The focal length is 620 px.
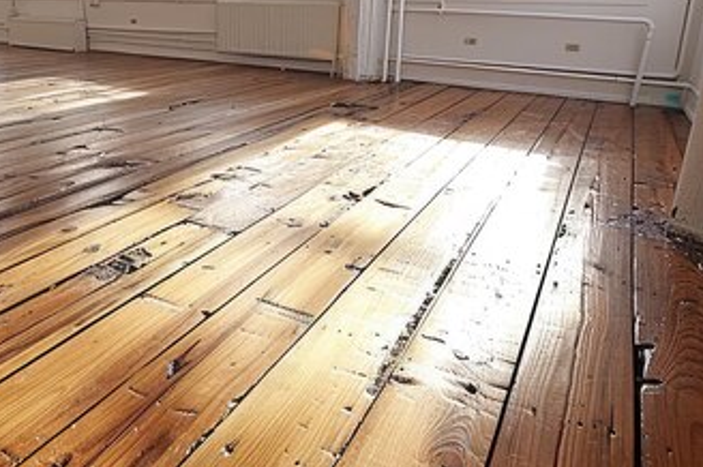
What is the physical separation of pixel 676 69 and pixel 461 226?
3124 mm

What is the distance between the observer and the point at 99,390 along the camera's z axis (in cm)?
104

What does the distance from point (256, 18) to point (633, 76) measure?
3.02 metres

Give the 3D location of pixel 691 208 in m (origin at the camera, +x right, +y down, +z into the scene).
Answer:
(0.98, -0.08, 2.03)

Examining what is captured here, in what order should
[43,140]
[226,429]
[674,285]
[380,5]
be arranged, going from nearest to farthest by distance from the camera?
[226,429] < [674,285] < [43,140] < [380,5]

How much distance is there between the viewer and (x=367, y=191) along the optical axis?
2259 millimetres

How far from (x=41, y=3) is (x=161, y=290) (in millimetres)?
6785

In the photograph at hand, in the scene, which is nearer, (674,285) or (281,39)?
(674,285)

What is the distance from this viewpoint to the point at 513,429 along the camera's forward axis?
1.09 meters

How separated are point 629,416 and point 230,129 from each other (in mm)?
2394

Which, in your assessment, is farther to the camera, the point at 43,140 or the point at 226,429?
the point at 43,140

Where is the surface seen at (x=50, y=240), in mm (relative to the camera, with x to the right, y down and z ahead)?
(-850, 22, 1627)

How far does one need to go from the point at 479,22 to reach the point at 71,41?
14.7 feet

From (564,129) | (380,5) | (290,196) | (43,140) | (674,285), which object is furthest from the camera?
(380,5)

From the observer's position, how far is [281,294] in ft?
4.79

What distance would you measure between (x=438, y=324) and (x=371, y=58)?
405cm

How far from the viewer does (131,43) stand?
6357mm

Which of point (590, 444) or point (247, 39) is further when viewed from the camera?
point (247, 39)

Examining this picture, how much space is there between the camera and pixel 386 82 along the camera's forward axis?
5087 mm

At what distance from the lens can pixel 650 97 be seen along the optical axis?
14.9 feet

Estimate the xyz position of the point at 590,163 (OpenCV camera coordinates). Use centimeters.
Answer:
(100, -31, 287)

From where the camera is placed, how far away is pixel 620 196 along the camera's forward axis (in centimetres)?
243

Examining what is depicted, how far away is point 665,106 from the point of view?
14.7 ft
